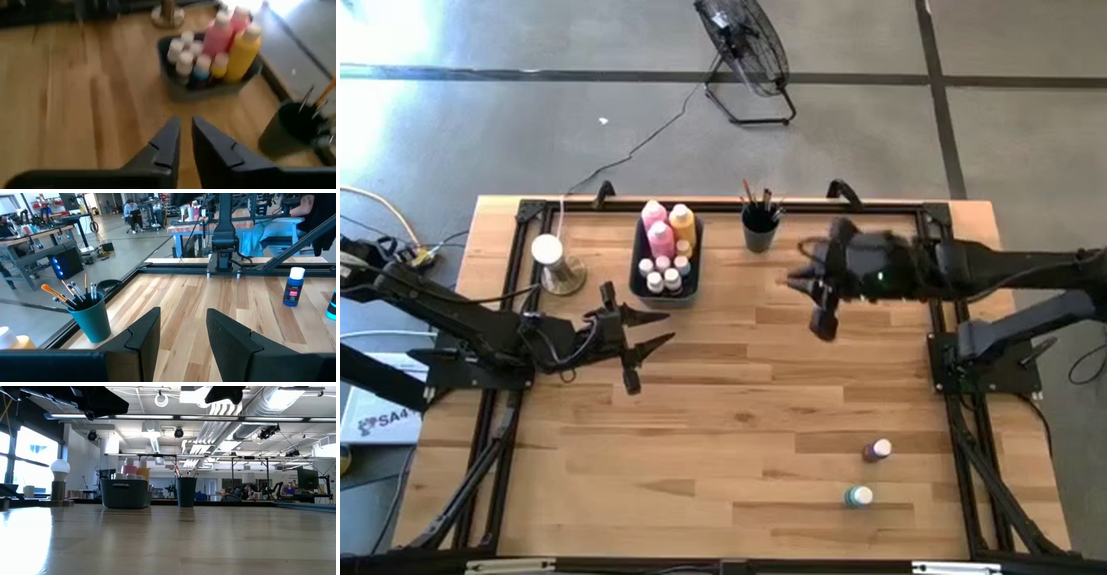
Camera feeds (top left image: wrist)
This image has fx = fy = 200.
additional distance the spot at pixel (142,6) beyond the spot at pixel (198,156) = 0.527 meters
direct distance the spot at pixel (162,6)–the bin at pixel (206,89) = 0.294 meters
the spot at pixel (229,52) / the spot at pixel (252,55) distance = 0.047 meters
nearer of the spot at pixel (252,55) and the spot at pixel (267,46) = The spot at pixel (252,55)
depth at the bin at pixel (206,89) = 0.410 meters
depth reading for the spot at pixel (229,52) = 0.403 meters
